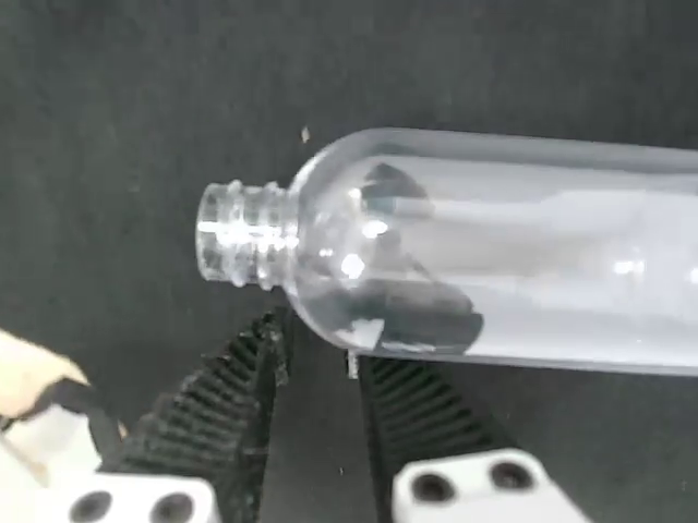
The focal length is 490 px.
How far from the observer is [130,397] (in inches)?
5.34

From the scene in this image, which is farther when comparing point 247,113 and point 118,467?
point 247,113

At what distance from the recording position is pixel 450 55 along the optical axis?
3.89 inches

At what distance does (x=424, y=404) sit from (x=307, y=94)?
0.219 feet

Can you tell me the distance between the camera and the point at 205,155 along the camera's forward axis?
0.351 ft

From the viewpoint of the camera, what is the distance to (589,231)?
0.300 ft

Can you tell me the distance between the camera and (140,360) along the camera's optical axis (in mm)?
130

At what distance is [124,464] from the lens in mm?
81

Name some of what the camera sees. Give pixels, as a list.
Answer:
- clear uncapped plastic bottle [491,263]

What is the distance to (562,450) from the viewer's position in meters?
0.145

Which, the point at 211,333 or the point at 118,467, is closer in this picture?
the point at 118,467

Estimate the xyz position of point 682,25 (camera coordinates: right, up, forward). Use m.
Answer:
(0.067, 0.045, 0.097)

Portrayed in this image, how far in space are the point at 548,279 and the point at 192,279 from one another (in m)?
0.080

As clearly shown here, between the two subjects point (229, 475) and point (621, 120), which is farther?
point (621, 120)

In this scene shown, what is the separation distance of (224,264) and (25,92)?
2.14 inches

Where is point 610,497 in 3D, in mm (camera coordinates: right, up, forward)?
(83, -75, 154)

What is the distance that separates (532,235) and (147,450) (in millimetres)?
78

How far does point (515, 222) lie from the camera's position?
3.61 inches
